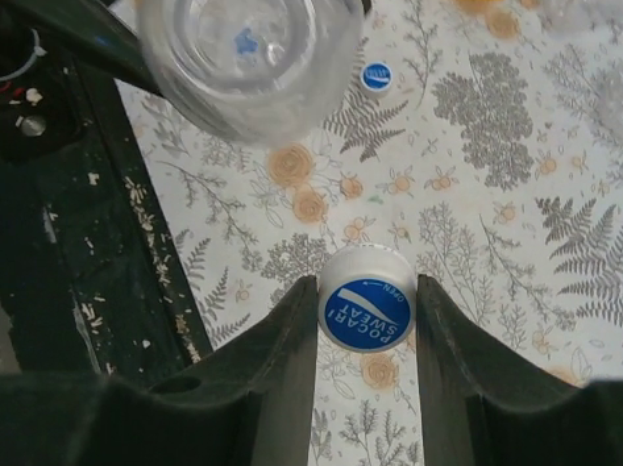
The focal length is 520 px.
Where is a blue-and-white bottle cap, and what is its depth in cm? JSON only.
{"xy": [366, 283], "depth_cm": 13.7}
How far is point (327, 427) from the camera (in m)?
0.40
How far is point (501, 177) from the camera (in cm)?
45.2
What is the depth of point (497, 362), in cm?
8.5
